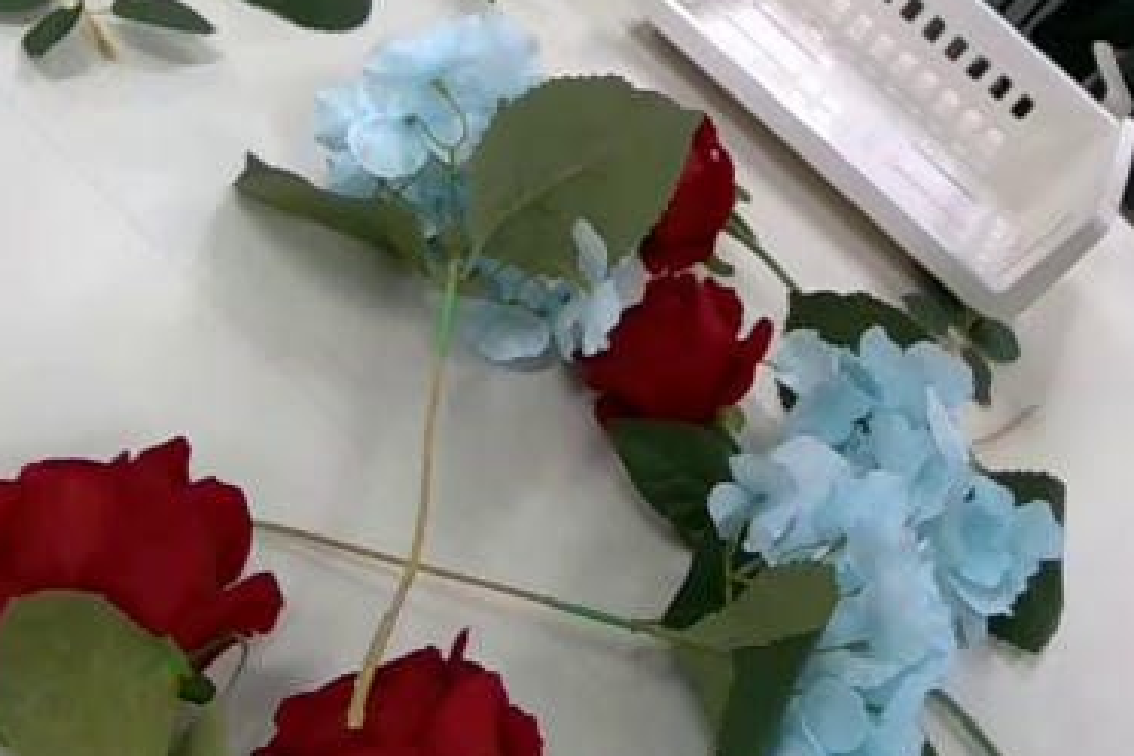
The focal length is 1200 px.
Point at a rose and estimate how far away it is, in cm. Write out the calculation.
Location: (675, 352)
Opposite edges: (633, 412), (736, 296)
Span in the image = sqrt((736 - 633)^2 + (412 - 296)^2) = 155 px
Real span: about 7.0 cm
Depth = focal length * real span / span in the image = 1200 * 7.0 / 155 = 54.2 cm
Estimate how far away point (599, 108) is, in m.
0.454
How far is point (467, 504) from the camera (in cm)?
48.0
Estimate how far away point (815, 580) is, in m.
0.393
